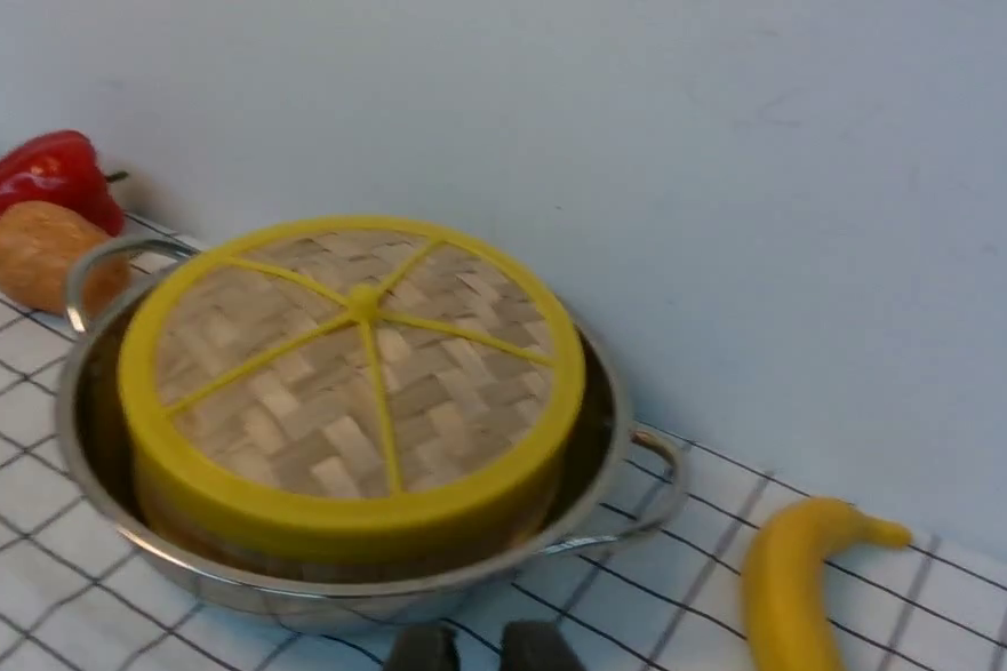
> To push the lid off the farther of the photo's left and right edges, which side of it do I poke, left or right?
a: right
b: left
b: left
> If the image is split into two equal columns numbered 0 and 1 from the left, which holds the pot at (302,604), column 0 or column 1?
a: column 0
b: column 1
a: column 0
